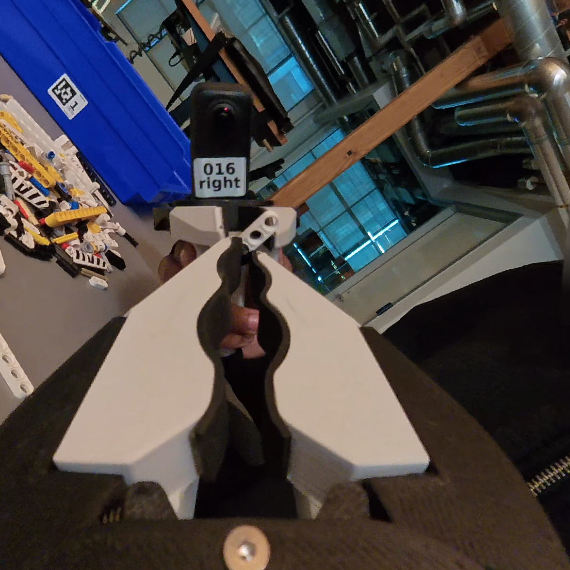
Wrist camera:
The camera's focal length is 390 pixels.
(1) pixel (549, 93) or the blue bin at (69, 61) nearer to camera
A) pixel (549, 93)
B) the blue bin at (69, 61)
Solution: B
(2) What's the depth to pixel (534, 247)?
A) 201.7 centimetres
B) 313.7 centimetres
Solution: B
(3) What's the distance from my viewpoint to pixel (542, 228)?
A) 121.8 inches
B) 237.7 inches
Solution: A
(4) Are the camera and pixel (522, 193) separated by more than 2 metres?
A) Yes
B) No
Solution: A
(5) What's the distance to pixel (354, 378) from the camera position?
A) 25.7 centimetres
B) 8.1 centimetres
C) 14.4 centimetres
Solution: B
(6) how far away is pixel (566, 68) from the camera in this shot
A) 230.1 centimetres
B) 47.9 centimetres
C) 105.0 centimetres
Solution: A
